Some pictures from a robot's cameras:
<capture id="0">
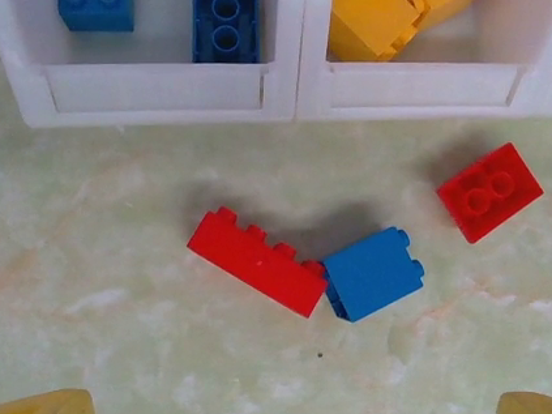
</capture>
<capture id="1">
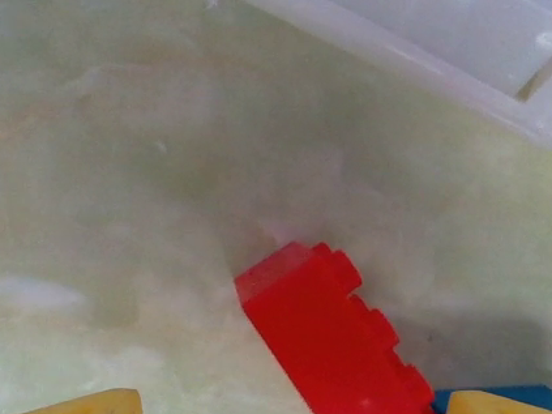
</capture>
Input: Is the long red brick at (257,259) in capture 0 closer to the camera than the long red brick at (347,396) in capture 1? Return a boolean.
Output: false
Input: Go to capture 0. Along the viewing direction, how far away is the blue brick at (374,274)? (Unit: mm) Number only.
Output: 234
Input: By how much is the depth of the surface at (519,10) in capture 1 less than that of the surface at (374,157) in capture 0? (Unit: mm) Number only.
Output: 181
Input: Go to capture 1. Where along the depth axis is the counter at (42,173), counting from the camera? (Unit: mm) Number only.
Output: 125
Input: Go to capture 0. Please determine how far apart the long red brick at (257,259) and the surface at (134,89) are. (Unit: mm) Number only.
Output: 91
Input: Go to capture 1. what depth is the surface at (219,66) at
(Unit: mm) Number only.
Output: 130
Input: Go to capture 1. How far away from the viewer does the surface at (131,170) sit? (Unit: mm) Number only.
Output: 128
